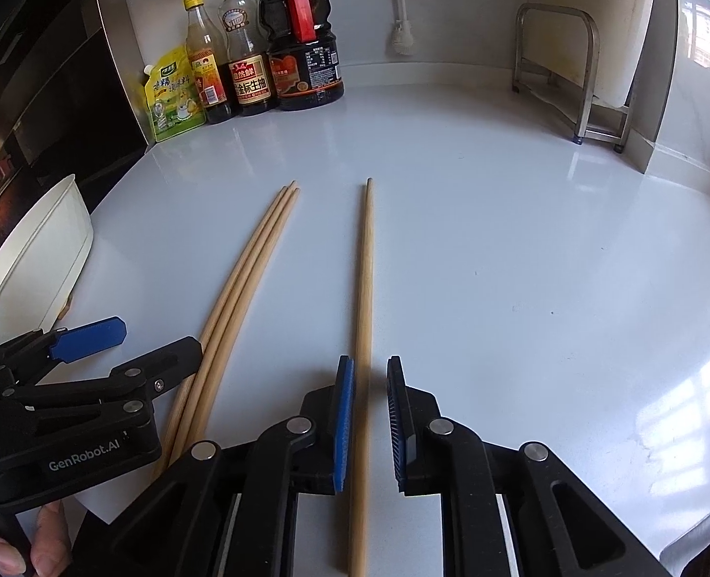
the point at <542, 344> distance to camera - 12.7 centimeters.
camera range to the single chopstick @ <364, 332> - 14.4 centimeters.
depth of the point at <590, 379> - 11.1 centimeters.
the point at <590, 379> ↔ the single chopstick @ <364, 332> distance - 11.7 centimeters.
